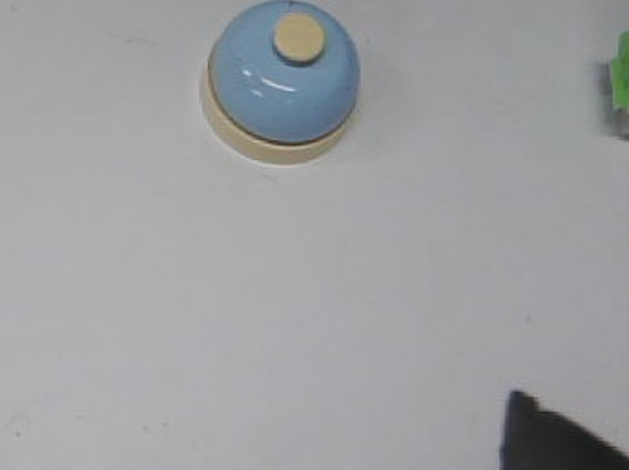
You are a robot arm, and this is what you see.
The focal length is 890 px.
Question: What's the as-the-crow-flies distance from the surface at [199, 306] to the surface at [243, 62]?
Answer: Roughly 0.093 metres.

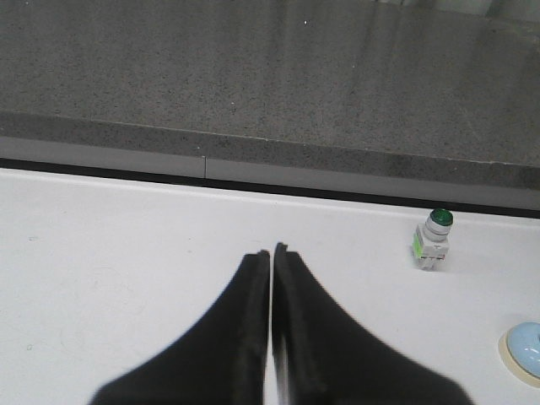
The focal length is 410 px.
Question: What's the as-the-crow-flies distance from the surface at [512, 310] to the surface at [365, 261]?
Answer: Roughly 0.171 metres.

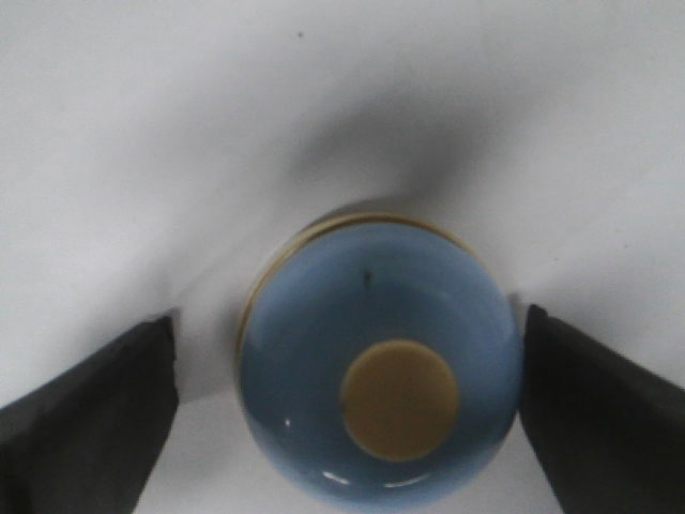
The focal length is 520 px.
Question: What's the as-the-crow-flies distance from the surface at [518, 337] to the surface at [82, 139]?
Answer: Roughly 0.104 metres.

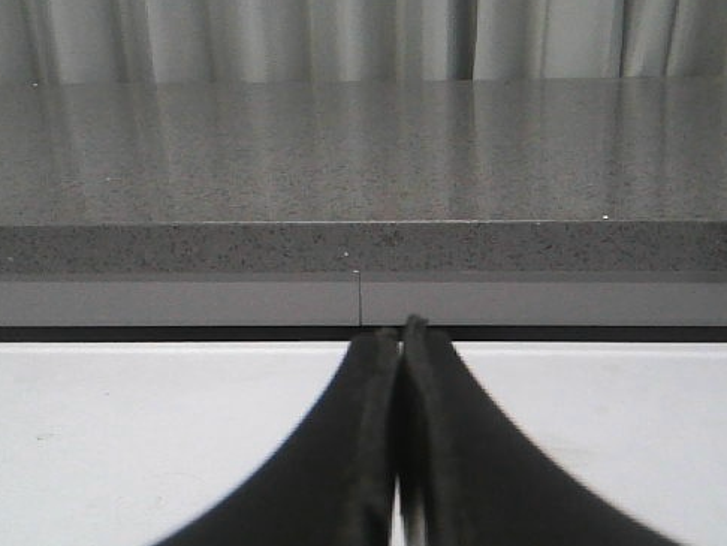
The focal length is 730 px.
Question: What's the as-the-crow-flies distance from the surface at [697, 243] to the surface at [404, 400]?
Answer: Roughly 0.449 metres.

